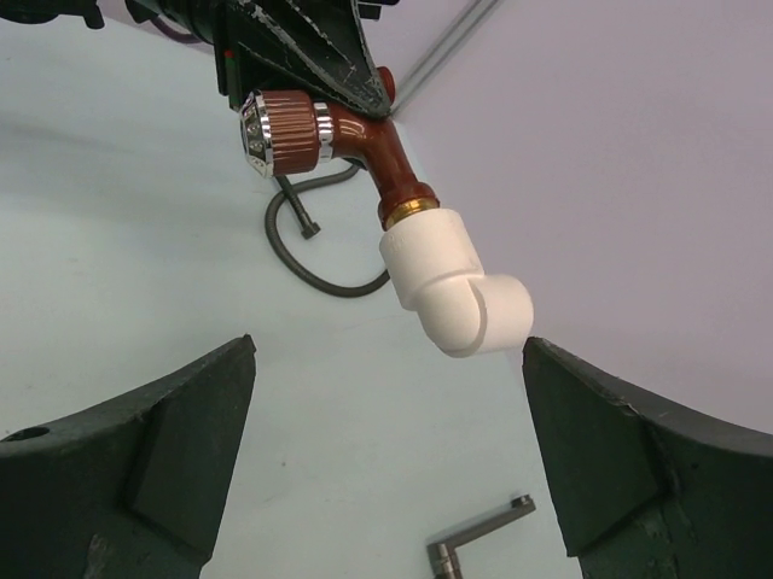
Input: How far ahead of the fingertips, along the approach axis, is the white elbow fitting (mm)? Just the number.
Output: 25
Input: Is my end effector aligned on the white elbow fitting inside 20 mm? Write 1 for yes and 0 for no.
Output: 0
